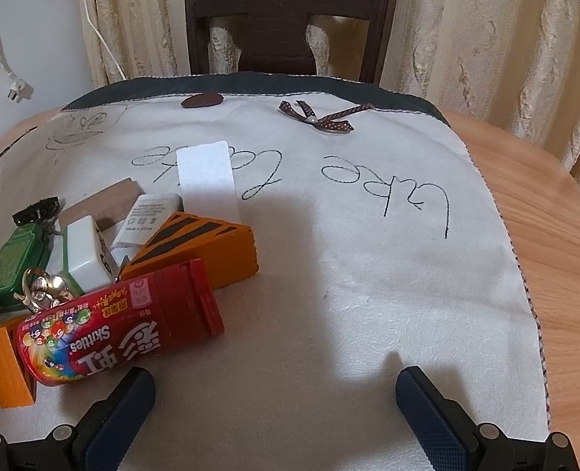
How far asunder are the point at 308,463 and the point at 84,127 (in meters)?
0.42

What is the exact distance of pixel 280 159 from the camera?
0.21 metres

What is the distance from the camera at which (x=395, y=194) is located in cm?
18.9

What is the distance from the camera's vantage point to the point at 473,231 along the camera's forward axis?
0.556 feet

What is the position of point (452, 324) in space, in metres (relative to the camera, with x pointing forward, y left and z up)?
(0.120, -0.079, -0.039)

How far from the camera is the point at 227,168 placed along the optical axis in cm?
15.3

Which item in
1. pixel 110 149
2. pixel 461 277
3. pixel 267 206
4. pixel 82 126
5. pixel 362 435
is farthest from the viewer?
pixel 82 126

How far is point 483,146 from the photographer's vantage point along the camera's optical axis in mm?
284

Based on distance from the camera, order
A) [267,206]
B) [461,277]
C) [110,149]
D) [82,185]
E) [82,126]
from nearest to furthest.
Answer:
1. [461,277]
2. [267,206]
3. [82,185]
4. [110,149]
5. [82,126]

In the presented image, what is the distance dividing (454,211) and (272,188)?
0.413 ft

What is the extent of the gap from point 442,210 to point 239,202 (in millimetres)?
135

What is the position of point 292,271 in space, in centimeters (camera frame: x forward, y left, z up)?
(14.0, -0.1, -1.7)

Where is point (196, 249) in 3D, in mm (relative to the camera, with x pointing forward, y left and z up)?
(113, 37, -5)

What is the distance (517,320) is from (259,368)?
141mm

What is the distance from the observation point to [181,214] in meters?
0.13

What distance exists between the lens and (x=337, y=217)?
0.17 metres

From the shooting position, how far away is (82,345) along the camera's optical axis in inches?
3.20

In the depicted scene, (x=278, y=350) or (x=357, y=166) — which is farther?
(x=357, y=166)

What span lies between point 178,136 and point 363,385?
24.6cm

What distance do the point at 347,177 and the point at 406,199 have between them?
0.04 meters

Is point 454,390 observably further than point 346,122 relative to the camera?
No

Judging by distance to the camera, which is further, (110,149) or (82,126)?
(82,126)

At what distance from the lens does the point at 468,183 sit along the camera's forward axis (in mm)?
209
